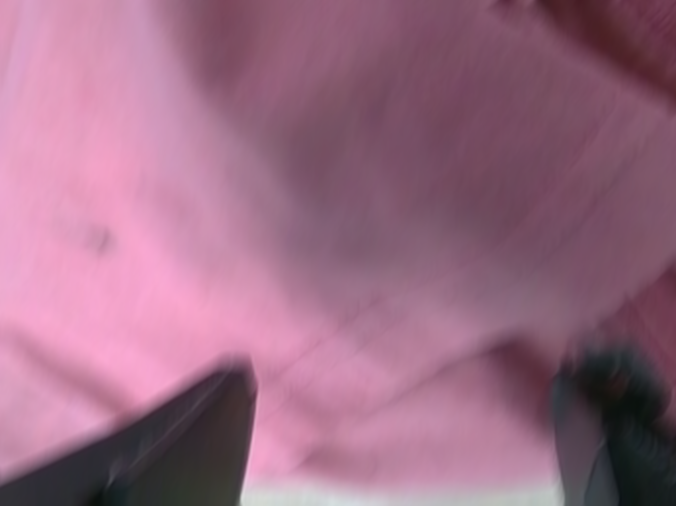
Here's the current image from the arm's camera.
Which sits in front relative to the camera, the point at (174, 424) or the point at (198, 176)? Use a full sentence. The nearer to the camera, of the point at (174, 424) and the point at (198, 176), is the point at (174, 424).
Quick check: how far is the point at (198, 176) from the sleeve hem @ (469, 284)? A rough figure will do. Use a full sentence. The distance of the point at (198, 176) from the sleeve hem @ (469, 284) is about 56 millimeters.
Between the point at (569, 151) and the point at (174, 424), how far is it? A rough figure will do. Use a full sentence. The distance separating the point at (174, 424) and the point at (569, 151) is roughly 69 millimeters.
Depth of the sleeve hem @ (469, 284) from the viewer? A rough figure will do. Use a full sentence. Measured from the camera, the sleeve hem @ (469, 284) is 131 millimeters away.
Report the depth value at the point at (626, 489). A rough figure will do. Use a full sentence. The point at (626, 489) has a depth from the camera of 98 millimeters.
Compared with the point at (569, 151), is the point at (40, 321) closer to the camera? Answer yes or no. No.
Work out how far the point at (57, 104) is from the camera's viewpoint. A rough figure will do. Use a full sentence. From the viewpoint of this photo, the point at (57, 104) is 164 millimeters away.
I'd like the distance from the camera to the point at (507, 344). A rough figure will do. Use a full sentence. The picture puts the point at (507, 344) at a depth of 147 millimeters.
